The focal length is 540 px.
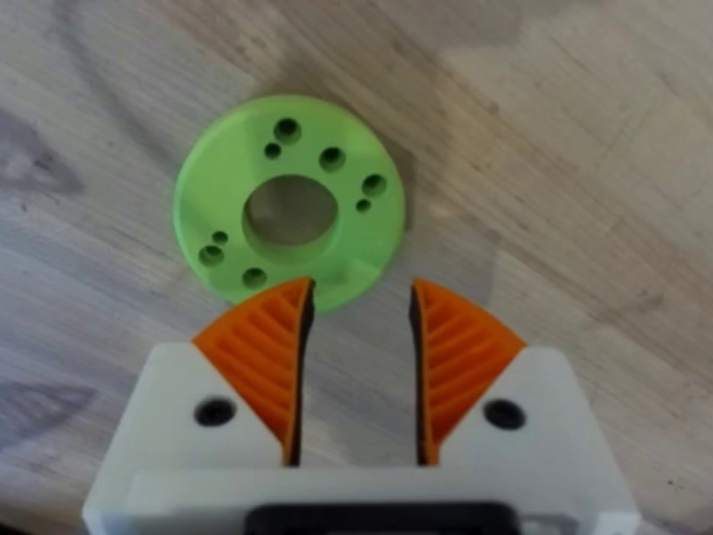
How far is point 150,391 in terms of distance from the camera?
13.0 cm

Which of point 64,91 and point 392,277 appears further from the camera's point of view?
point 392,277

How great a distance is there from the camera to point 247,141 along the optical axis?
7.59 inches

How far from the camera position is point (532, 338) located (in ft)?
0.903

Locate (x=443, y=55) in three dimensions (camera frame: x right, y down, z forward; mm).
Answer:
(33, -80, 205)

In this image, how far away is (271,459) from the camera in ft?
0.368

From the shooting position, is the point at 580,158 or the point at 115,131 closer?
the point at 115,131

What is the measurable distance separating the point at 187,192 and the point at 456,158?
108mm

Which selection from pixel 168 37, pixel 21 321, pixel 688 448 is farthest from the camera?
pixel 688 448

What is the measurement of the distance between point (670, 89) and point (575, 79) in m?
0.042

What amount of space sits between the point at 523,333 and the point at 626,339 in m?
0.057

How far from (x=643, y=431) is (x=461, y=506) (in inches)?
10.53

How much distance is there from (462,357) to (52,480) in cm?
24.7

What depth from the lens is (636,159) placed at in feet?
0.773

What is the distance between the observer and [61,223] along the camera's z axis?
0.216 metres

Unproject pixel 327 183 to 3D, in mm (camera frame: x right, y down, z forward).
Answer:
(-11, -32, 204)

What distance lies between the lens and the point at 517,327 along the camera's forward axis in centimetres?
27.1

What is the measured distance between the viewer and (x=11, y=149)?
200 millimetres

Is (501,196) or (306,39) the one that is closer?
(306,39)

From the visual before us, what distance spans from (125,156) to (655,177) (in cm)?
22.3

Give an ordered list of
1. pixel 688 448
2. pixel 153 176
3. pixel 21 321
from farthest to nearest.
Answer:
pixel 688 448, pixel 21 321, pixel 153 176

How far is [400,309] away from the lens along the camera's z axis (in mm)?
257

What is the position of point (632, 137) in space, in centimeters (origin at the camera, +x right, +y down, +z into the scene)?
(11.6, -5.5, 23.0)
